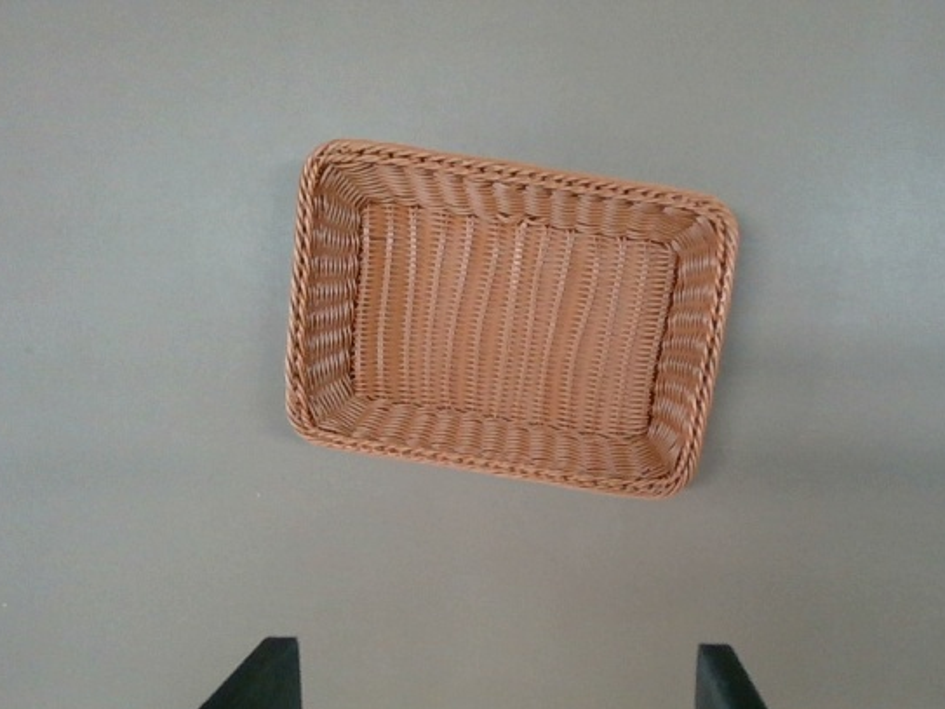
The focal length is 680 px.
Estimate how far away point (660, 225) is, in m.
0.553
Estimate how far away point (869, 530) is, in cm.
62.6
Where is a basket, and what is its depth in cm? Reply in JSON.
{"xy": [498, 317], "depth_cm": 59.5}
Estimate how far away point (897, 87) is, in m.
0.550
